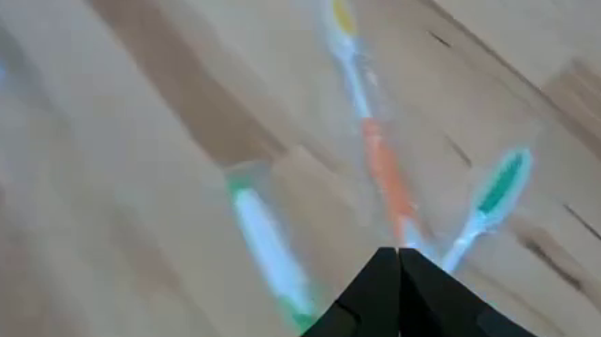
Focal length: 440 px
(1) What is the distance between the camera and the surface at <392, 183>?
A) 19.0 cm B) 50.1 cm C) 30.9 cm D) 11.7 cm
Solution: A) 19.0 cm
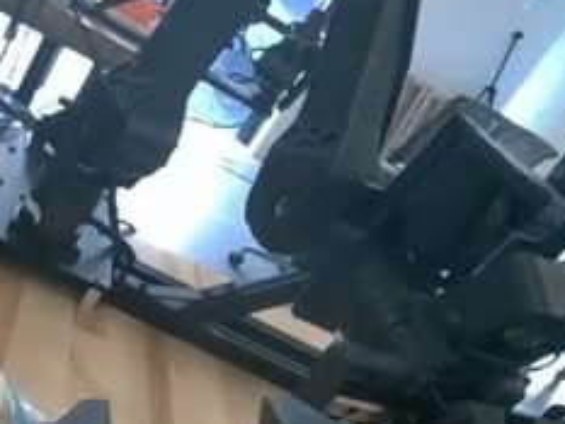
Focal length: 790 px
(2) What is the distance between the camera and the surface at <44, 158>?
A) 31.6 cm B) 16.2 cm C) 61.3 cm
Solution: C) 61.3 cm
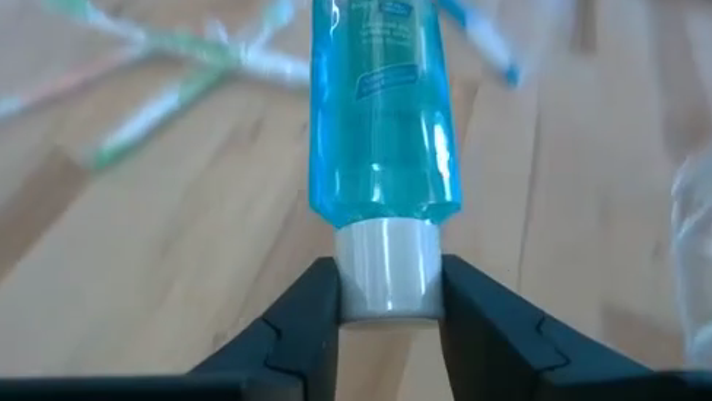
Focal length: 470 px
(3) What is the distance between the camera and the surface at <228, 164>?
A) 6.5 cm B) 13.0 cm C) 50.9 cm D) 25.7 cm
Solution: D) 25.7 cm
